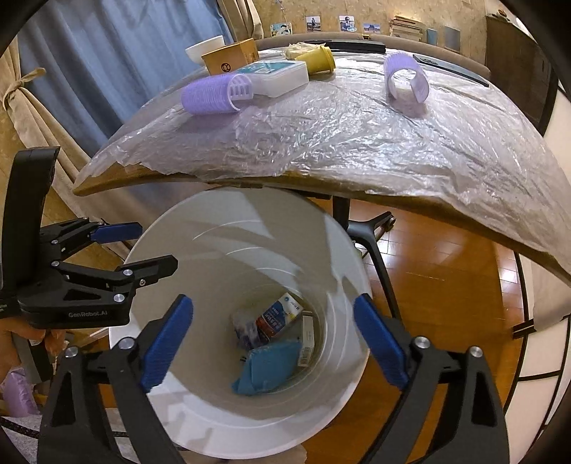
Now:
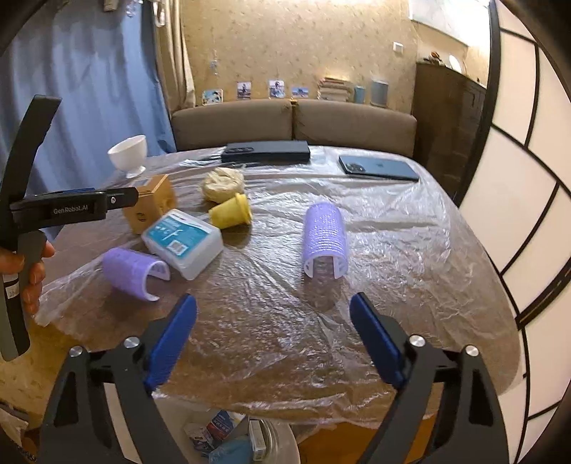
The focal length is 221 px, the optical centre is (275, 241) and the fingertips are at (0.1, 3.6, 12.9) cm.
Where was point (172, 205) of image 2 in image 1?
[256, 58]
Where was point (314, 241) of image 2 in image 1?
[396, 66]
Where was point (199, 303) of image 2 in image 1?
[283, 106]
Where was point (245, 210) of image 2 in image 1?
[330, 56]
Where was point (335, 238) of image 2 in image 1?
[415, 68]
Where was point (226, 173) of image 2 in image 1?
[307, 45]
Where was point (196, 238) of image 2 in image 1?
[283, 65]
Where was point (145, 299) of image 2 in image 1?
[226, 108]
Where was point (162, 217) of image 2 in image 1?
[247, 65]
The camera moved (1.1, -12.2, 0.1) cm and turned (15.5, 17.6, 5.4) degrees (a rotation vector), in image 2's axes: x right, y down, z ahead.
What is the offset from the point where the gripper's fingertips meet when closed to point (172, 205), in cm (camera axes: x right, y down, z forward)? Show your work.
Match in image 1: (256, 58)
Lens distortion: too large to triangulate
Depth ≈ 25.6 cm
Right of the camera ≈ -13.1 cm
Down from the camera ≈ -4.6 cm
From the fingertips = (right, down, depth) - fingertips = (-13.1, -4.6, 25.6) - (0.1, 3.6, 12.9) = (-13.2, -8.2, 12.7) cm
Between the fingers? no
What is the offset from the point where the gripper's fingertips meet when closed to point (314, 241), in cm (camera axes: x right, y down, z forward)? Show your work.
Match in image 1: (396, 66)
Lens distortion: too large to triangulate
Depth ≈ 18.9 cm
Right of the camera = (x - centre x) × depth / focal length = (314 - 275) × 18.9 / 221 = 3.3 cm
Down from the camera = (y - centre y) × depth / focal length = (241 - 241) × 18.9 / 221 = 0.0 cm
From the fingertips = (right, down, depth) - fingertips = (3.3, 0.0, 18.9) - (0.1, 3.6, 12.9) = (3.2, -3.6, 6.0) cm
Between the fingers? no
